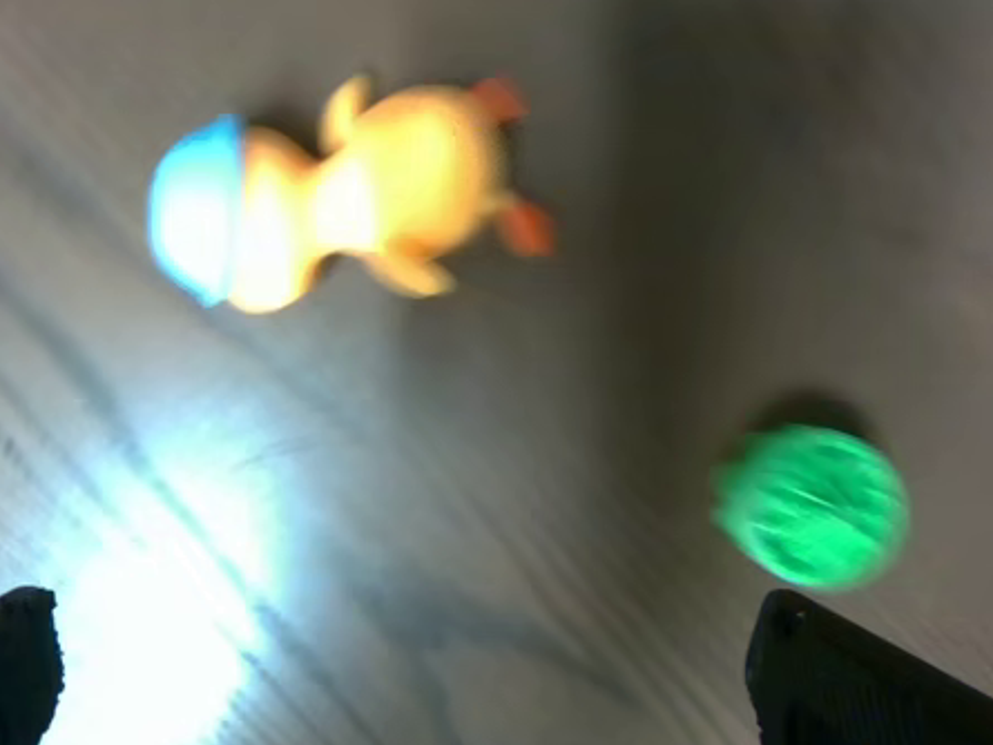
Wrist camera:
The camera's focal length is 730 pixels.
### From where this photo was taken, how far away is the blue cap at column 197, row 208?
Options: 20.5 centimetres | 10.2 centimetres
20.5 centimetres

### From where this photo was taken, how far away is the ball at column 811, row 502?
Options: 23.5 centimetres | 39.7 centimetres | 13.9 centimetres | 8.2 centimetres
23.5 centimetres

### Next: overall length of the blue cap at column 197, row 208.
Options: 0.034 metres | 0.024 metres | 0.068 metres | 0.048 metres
0.048 metres

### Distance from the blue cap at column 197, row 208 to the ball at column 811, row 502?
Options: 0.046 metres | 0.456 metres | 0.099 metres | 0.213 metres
0.213 metres

